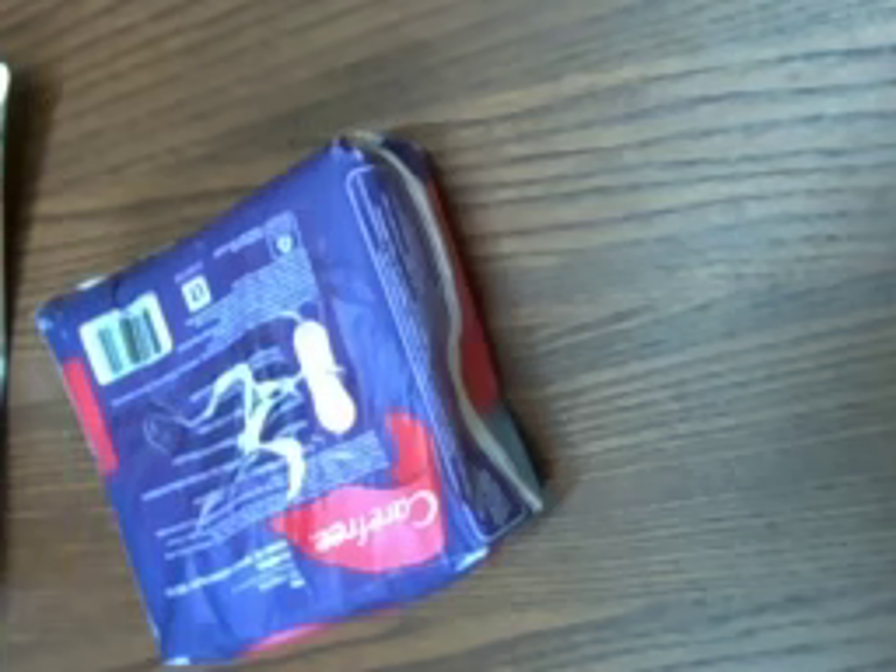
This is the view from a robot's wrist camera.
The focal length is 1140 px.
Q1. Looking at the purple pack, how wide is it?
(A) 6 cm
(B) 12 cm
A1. (B) 12 cm

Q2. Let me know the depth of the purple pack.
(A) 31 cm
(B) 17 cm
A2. (A) 31 cm

